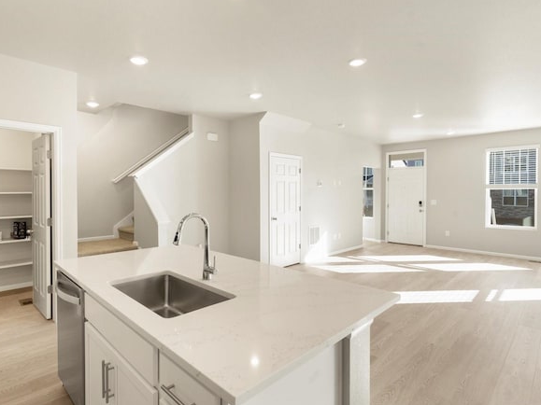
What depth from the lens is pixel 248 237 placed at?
5319 millimetres

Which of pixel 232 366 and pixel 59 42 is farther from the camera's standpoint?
pixel 59 42

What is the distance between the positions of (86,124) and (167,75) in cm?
291

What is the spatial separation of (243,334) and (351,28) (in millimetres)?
2313

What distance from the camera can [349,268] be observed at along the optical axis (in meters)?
5.60

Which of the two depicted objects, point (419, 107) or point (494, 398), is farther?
point (419, 107)

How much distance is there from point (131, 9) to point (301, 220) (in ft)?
14.4

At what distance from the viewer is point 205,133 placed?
5.25 metres

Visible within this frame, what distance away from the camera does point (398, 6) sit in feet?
7.07

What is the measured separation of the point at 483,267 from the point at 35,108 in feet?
22.7

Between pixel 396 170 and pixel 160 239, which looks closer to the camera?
pixel 160 239

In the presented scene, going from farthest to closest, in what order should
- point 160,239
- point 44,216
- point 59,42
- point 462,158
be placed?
point 462,158, point 160,239, point 44,216, point 59,42

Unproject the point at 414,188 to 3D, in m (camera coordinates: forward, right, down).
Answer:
(7.88, 3.50, -0.35)

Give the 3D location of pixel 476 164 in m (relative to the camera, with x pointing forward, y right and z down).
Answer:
(6.99, 4.42, -0.82)

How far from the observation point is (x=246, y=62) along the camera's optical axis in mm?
3058

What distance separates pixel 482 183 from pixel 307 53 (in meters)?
5.90

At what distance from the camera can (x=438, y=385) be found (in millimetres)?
2291

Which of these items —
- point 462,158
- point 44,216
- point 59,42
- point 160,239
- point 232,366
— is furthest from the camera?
point 462,158

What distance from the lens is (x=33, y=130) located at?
304 cm

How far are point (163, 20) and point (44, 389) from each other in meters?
2.72

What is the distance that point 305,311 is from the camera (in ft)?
4.33

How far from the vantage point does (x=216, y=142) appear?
5.42m

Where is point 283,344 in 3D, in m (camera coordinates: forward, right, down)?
(1.04, 0.04, 0.46)
